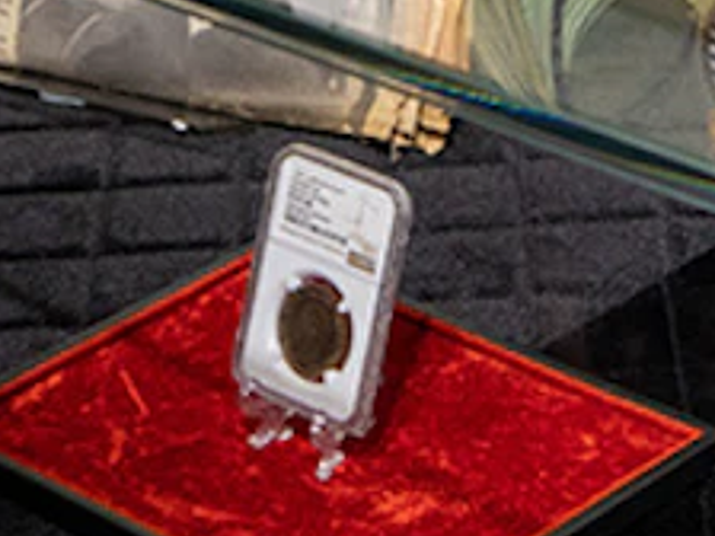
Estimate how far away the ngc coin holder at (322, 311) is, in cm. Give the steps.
Opposite edges: (379, 172), (320, 479)
True size ≈ 12.7 cm
Size in the image = sqrt((379 - 320)^2 + (479 - 172)^2) = 313 px
Focal length ≈ 2410 px
Distance from the camera = focal length * true size / size in the image = 2410 * 12.7 / 313 = 97.8 cm
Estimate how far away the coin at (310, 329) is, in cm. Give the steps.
Opposite edges: (314, 275), (314, 383)
True size ≈ 4.4 cm
Size in the image = 383 - 275 = 108 px
Distance from the camera = focal length * true size / size in the image = 2410 * 4.4 / 108 = 98.2 cm
